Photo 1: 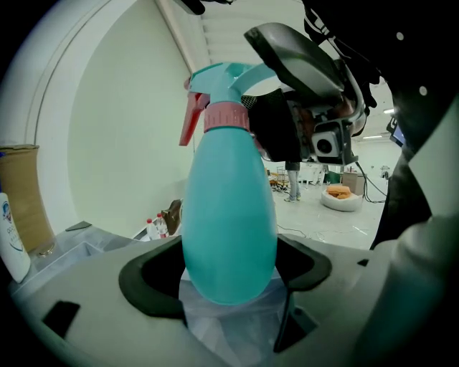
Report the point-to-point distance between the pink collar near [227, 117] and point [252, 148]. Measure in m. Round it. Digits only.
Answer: 0.03
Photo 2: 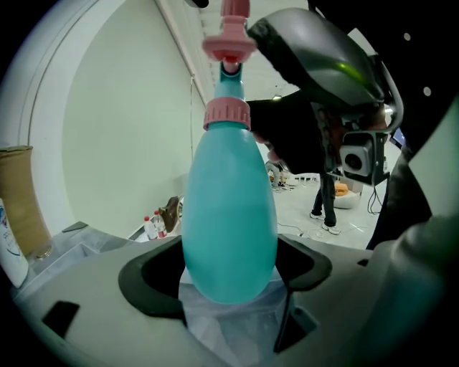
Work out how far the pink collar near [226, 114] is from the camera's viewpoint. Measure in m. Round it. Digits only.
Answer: 0.07
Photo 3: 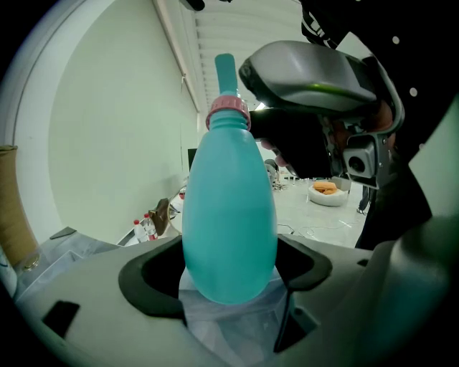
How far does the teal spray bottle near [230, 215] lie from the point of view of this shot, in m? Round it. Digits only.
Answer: 0.06
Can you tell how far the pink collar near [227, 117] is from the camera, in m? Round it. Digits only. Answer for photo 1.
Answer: 0.07
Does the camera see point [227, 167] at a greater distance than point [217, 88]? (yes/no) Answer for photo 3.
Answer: No
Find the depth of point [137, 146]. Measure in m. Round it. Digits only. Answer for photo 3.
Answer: 0.67
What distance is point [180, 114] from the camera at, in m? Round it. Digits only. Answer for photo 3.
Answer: 1.58
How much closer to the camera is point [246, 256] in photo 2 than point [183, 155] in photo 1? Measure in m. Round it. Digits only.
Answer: 1.32
